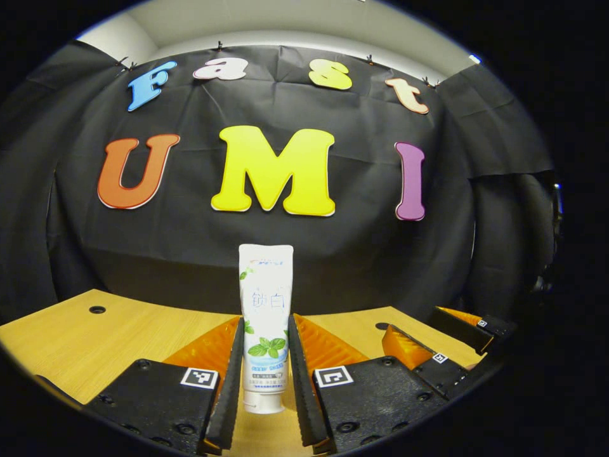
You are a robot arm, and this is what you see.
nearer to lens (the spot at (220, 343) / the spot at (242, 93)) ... spot at (220, 343)
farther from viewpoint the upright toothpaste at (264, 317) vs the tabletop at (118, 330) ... tabletop
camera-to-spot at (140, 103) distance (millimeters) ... 430
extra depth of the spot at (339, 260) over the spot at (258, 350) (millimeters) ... 482
